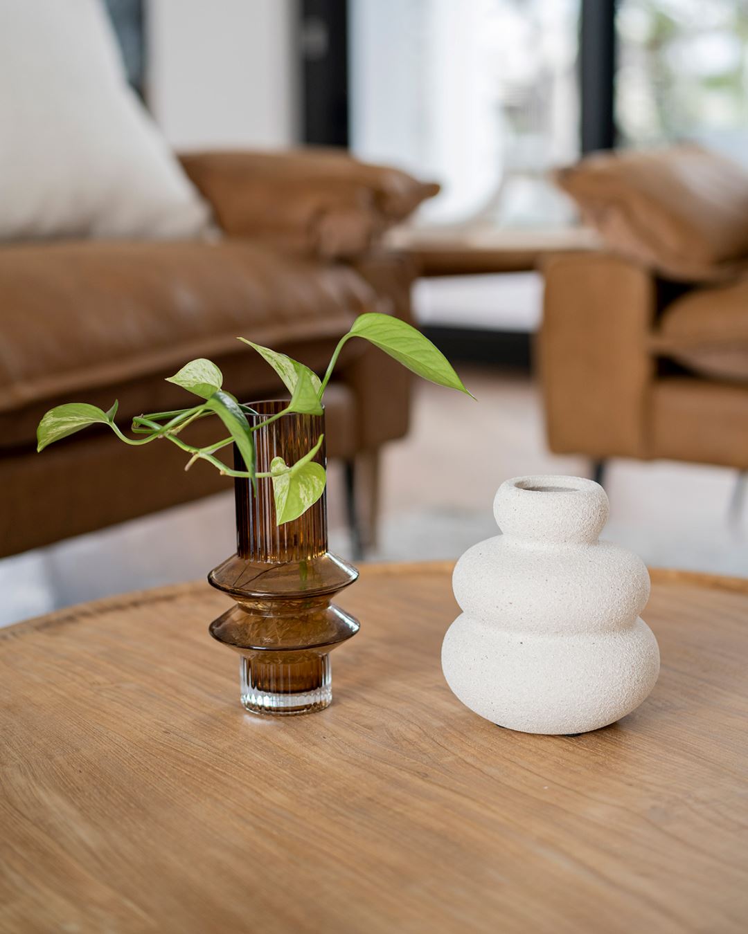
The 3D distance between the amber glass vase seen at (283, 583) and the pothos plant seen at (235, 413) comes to 13 cm.
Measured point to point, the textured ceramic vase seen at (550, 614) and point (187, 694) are 27 cm apart.
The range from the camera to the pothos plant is 115 cm.
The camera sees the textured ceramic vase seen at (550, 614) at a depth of 116 cm.
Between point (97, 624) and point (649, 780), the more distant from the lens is point (97, 624).
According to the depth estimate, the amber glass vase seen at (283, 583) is 121 cm from the camera.
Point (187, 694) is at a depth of 126 cm.
